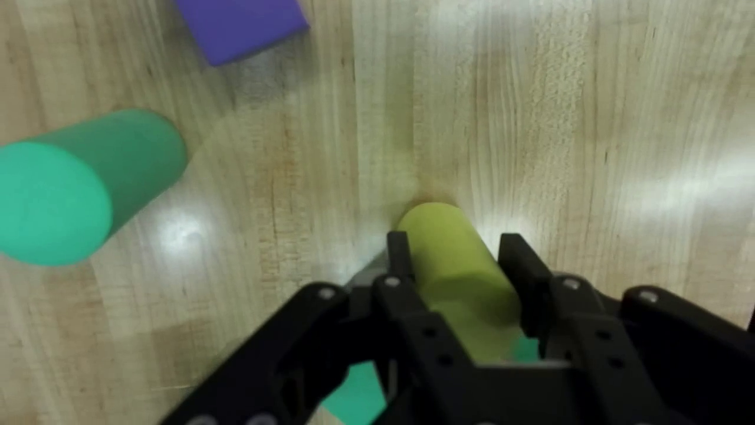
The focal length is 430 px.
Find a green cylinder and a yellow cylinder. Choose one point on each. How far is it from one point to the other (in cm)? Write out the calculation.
Green cylinder: at (87, 172), depth ~ 12.4 cm
Yellow cylinder: at (465, 288), depth ~ 13.7 cm
Offset across the image ~ 11.6 cm
Depth offset = 13.7 - 12.4 = 1.3 cm
Distance = sqrt(offset across the image**2 + depth offset**2) = sqrt(11.6**2 + 1.3**2) = 11.7 cm
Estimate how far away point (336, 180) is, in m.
0.210
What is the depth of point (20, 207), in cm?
12.4
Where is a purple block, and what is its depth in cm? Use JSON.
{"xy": [237, 27], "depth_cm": 14.6}
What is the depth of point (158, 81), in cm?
18.8
